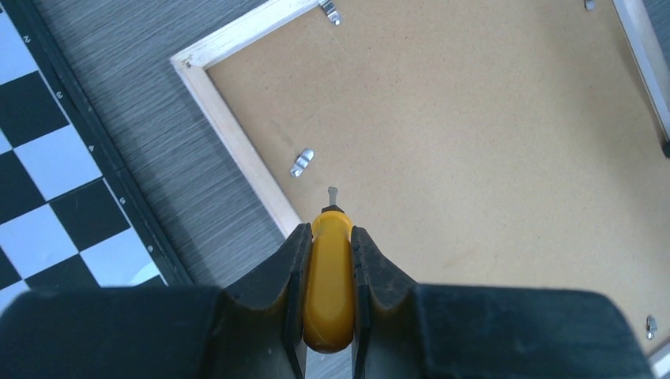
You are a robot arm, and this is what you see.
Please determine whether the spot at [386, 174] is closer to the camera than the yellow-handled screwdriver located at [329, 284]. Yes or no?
No.

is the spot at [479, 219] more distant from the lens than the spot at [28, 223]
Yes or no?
Yes.

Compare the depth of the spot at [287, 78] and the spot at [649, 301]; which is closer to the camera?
The spot at [287, 78].

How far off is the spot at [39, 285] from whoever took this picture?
21.1cm.

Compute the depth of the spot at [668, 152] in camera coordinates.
29.6cm.

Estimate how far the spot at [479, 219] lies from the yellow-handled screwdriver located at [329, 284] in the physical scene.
20.6cm.

